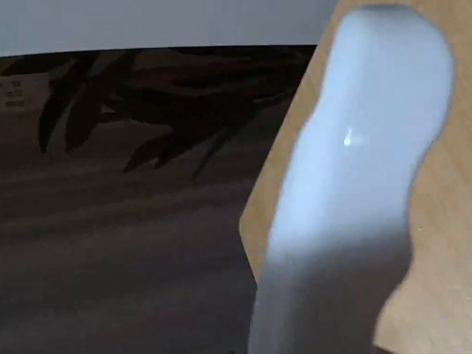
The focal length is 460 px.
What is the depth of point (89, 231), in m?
1.06
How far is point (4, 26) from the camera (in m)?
0.46
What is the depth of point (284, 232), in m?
0.08
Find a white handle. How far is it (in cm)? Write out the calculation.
Pixel: (338, 255)
Edges: (259, 279), (381, 308)
Apparent size = √((381 − 259)² + (308 − 279)²) = 125 px
Physical size ≈ 2.3 cm
Distance = focal length × physical size ÷ apparent size = 460 × 2.3 ÷ 125 = 8.5 cm
